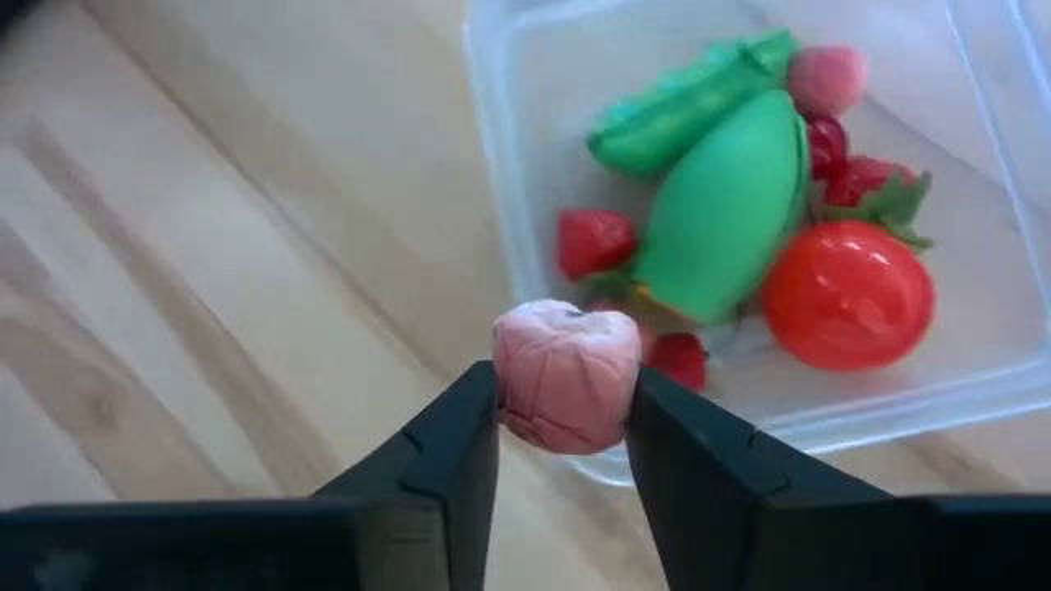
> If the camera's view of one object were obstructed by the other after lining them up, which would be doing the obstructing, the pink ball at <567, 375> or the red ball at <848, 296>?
the pink ball
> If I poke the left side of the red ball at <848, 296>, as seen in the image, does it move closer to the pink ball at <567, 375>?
no
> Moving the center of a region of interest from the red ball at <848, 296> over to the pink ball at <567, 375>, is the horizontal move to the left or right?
left
